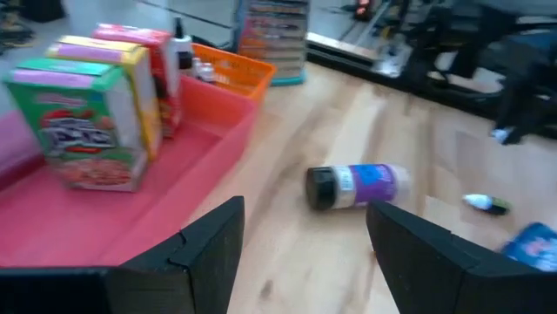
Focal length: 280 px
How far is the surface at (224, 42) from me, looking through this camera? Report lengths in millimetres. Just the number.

551

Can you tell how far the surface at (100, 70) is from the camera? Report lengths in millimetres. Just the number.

225

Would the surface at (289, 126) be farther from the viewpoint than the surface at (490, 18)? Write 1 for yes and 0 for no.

0

